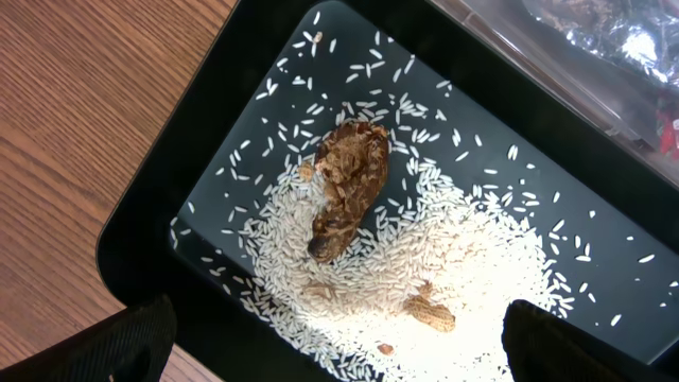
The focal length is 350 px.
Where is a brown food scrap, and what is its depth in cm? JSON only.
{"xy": [354, 148], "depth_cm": 15.6}
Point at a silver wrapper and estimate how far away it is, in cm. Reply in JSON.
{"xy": [626, 30], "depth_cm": 12.8}
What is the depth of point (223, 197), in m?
0.189
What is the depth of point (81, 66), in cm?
19.0
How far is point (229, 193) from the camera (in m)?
0.188
